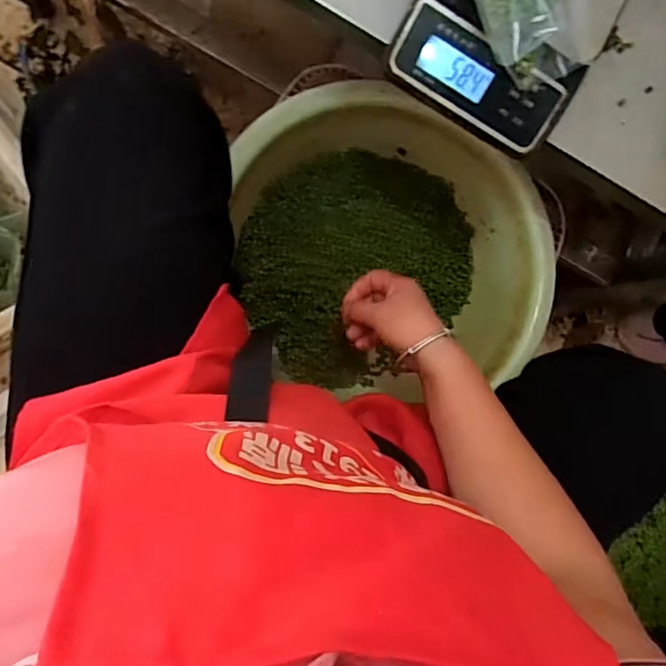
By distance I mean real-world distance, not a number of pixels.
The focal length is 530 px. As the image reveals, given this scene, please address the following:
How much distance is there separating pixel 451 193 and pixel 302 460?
48.6cm

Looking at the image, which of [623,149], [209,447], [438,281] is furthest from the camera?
[438,281]

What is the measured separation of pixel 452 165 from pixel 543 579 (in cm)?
55.8

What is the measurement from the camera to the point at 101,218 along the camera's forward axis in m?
0.40

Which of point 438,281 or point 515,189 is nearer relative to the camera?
point 515,189

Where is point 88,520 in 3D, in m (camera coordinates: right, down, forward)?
(-0.085, 0.065, 0.184)

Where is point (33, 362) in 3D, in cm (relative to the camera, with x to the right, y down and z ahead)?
(-23.4, 2.3, 41.5)

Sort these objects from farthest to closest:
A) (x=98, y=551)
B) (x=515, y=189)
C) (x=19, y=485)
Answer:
(x=515, y=189), (x=19, y=485), (x=98, y=551)

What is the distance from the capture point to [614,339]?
972 mm

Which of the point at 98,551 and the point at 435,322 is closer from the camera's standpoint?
the point at 98,551

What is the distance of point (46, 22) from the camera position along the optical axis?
820mm

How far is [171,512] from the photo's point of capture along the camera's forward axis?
20.5 centimetres

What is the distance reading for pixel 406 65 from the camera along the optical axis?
1.426 ft

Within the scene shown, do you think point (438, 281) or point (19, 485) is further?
point (438, 281)

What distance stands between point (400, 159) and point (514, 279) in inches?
7.97

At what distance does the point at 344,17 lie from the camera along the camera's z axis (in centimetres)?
44.0

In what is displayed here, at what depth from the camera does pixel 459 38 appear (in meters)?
0.42

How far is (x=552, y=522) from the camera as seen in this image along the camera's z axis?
36.3cm

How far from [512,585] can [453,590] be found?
0.125 ft

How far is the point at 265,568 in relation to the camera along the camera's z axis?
192mm

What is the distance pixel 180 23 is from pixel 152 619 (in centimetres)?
67.4

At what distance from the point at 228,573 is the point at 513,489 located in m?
0.27

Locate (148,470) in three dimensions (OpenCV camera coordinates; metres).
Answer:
(-0.076, 0.056, 0.219)
